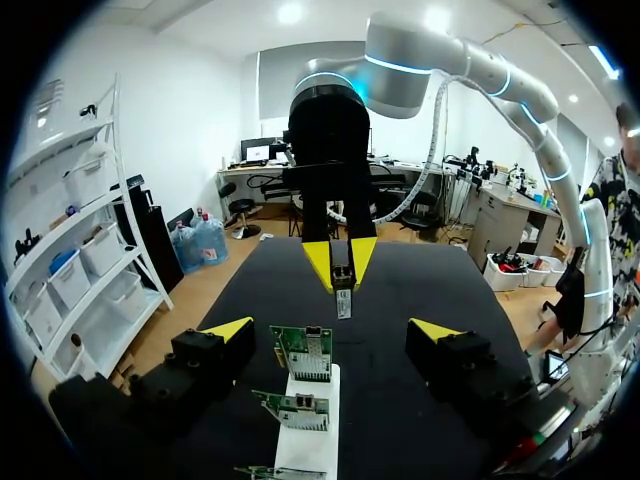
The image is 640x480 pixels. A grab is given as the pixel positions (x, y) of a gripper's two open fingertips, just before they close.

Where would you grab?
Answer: [[267, 337], [338, 349]]

